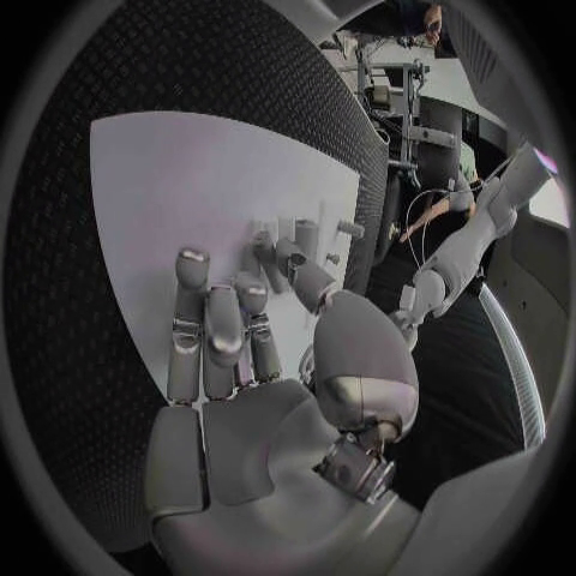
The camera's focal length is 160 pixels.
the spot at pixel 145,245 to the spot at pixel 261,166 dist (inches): 4.0
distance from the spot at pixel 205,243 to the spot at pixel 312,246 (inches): 4.0
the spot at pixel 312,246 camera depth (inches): 6.4
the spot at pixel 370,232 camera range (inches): 19.4
